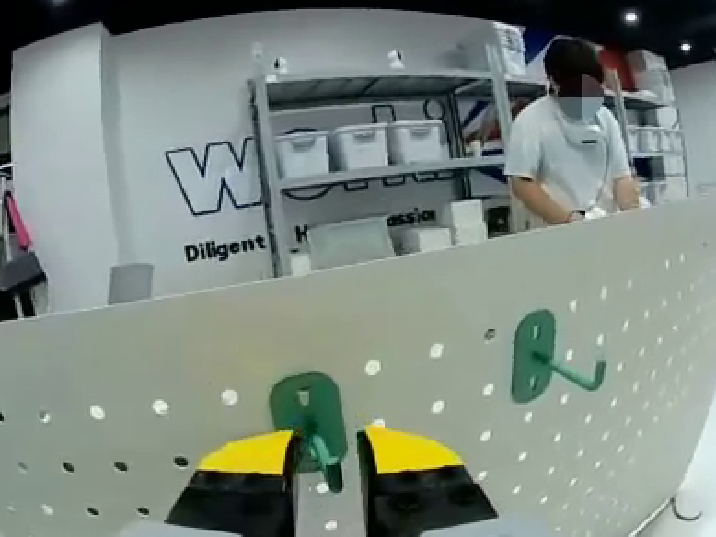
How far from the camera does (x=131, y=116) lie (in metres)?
2.106

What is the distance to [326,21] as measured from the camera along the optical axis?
244.5 centimetres

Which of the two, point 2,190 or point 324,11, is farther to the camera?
point 324,11

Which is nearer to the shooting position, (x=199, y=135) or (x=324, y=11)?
(x=199, y=135)

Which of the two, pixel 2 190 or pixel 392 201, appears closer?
pixel 2 190

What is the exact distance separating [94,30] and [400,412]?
9.112 ft

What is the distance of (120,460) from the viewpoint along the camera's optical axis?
11.6 centimetres

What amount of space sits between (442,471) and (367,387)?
0.229ft

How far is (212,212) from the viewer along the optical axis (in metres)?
2.377

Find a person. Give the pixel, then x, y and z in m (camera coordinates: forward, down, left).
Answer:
(565, 146), at (1.259, -0.443, -0.790)

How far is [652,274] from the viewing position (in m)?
0.188

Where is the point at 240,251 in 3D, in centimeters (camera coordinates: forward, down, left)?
(246.9, -11.2, 77.0)

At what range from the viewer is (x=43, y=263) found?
1.798m

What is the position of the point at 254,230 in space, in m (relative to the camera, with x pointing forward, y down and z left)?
(2.484, -0.246, 0.675)

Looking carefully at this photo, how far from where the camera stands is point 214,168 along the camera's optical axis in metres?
2.342

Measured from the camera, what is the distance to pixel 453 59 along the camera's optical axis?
2798 millimetres

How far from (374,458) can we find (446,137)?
3.021m

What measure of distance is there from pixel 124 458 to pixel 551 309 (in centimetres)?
19.0
